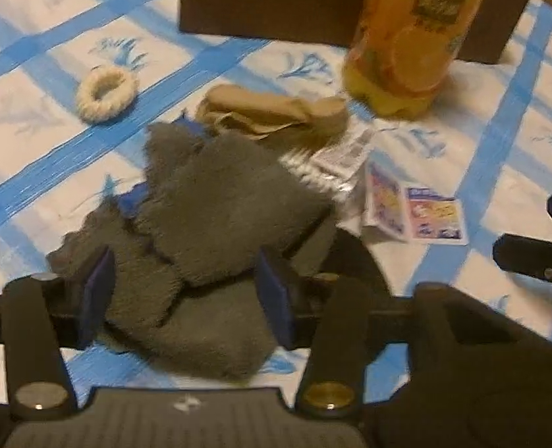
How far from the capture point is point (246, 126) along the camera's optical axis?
12.28 inches

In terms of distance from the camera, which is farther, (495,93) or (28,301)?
(495,93)

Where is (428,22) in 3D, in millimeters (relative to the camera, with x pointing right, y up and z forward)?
(114, 138, 320)

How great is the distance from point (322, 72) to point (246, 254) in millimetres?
228

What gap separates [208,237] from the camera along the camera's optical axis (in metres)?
0.237

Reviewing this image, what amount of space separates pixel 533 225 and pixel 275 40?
27.7cm

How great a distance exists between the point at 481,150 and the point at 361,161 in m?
0.147

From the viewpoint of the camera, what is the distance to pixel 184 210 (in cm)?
23.2

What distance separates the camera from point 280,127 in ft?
1.035

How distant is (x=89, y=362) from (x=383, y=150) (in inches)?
10.17

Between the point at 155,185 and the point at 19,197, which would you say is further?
the point at 19,197

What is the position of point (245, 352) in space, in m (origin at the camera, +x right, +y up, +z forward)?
(-0.013, -0.063, 0.237)

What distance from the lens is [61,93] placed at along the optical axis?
0.331 meters

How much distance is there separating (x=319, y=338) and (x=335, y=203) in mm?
191

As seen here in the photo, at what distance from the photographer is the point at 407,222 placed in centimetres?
33.9

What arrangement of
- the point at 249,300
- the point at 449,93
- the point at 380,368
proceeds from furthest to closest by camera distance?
the point at 449,93 > the point at 380,368 > the point at 249,300

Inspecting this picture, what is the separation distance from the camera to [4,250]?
0.846ft

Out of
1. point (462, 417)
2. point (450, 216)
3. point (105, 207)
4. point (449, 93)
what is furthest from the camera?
point (449, 93)

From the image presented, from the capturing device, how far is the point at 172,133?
240 mm

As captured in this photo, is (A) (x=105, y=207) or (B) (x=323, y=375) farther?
(A) (x=105, y=207)

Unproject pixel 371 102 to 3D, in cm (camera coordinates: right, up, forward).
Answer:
(8.1, 9.7, 39.5)

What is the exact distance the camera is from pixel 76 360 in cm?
23.8

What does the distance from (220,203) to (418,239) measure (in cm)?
15.5
